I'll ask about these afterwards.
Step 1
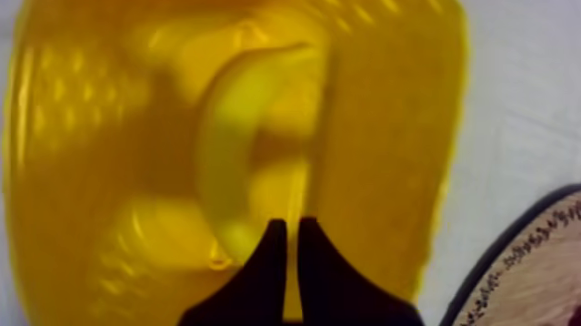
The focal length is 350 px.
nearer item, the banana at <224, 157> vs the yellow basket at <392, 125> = yellow basket
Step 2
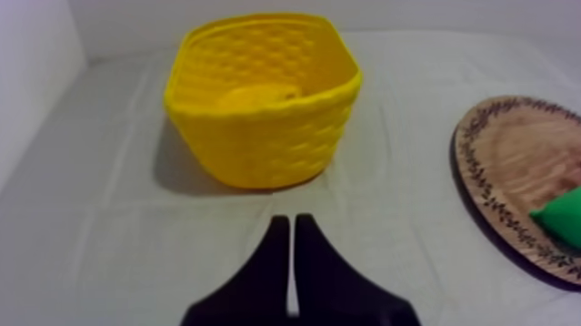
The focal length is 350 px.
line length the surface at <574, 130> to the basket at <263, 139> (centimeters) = 47.4
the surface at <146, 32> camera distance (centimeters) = 65.7
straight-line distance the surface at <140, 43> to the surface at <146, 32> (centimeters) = 3.1
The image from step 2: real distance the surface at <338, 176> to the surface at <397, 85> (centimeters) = 22.6
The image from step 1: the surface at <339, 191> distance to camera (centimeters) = 21.4
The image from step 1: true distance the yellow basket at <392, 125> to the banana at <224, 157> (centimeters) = 10.9
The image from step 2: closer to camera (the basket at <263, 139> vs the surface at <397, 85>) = basket at <263, 139>
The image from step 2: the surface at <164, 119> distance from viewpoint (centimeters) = 49.4
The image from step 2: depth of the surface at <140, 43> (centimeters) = 67.2
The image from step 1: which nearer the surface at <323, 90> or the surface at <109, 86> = surface at <109, 86>
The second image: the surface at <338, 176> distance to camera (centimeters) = 39.6
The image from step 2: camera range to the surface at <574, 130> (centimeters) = 40.9
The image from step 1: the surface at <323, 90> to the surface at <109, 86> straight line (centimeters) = 13.5
